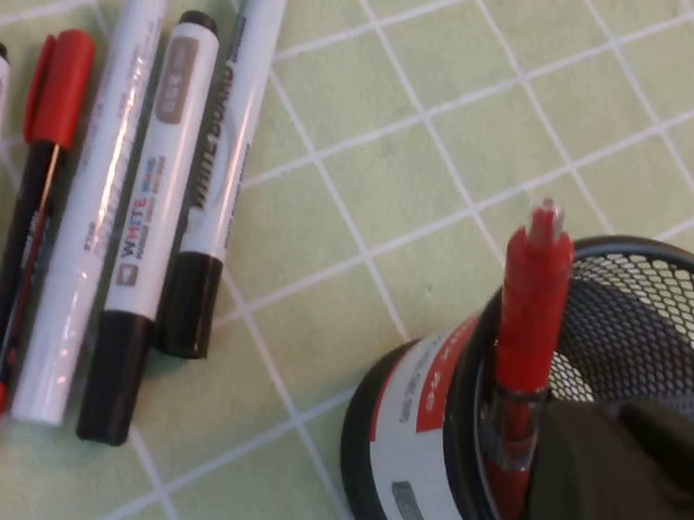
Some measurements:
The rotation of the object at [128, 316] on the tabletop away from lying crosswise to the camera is 81 degrees.
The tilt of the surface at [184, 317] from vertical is 81 degrees.
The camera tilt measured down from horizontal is 65 degrees.
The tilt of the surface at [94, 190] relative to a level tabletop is 3 degrees.
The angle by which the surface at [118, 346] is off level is 9 degrees.
